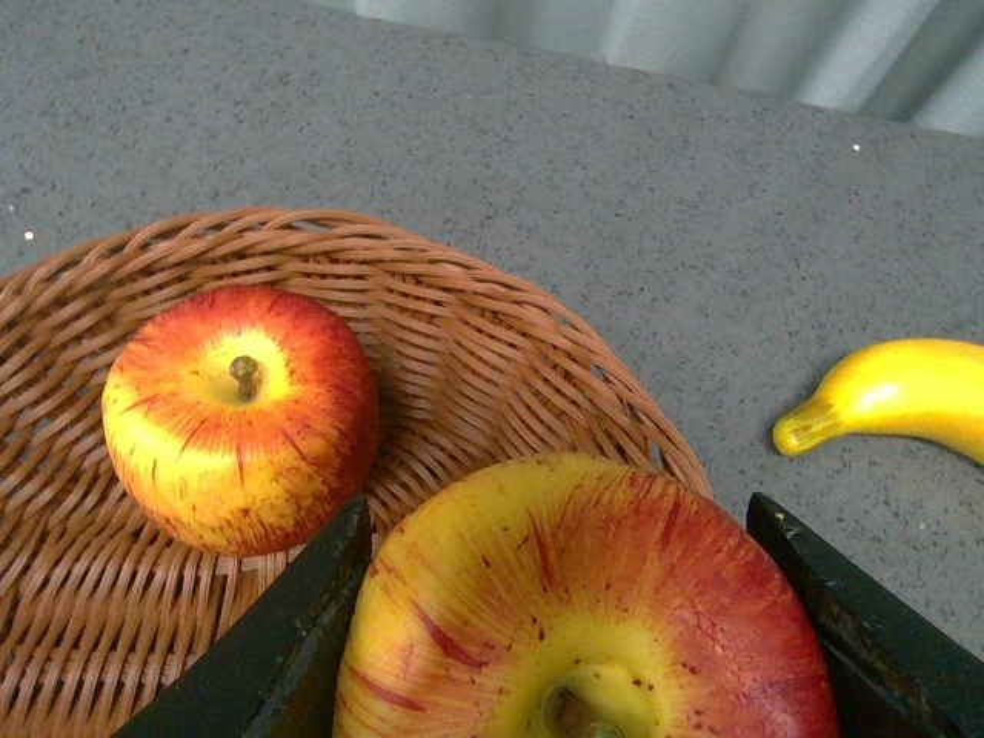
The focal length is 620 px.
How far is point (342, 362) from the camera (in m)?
0.164
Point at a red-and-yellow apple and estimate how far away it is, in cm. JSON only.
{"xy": [240, 406], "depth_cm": 15.1}
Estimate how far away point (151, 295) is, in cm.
18.8
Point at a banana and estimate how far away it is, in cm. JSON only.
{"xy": [917, 388], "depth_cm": 23.5}
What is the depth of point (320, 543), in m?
0.083
